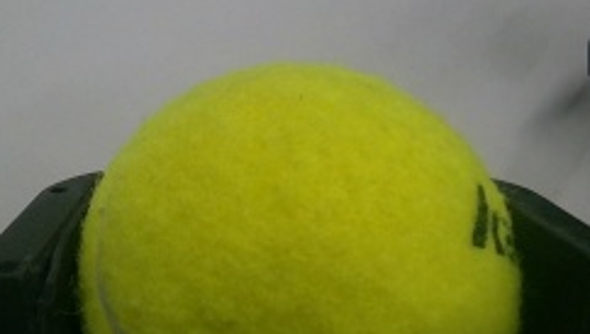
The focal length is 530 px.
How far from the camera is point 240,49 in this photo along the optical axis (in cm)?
23.9

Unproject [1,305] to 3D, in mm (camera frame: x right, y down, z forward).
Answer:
(-38, 18, 63)

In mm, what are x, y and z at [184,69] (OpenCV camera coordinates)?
(-47, -41, 222)

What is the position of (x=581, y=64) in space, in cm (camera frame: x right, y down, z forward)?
(16.2, -5.8, 33.0)

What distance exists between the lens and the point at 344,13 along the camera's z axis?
275 mm

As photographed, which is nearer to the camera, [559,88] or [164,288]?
[164,288]

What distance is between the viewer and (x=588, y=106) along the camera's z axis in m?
0.314

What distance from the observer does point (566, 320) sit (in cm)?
7.9

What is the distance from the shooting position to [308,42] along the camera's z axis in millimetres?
256

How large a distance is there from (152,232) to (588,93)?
32.6cm

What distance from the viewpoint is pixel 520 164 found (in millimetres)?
273

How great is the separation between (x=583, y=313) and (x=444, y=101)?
20.7 cm

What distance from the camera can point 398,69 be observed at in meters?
0.272

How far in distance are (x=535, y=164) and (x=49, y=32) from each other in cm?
23.3

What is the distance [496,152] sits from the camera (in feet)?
0.889

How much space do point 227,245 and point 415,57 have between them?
9.86 inches

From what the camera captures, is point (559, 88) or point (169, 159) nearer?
point (169, 159)

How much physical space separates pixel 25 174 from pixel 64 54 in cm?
5.5

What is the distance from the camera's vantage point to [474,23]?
31.0cm

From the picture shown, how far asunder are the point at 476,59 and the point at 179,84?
0.165m
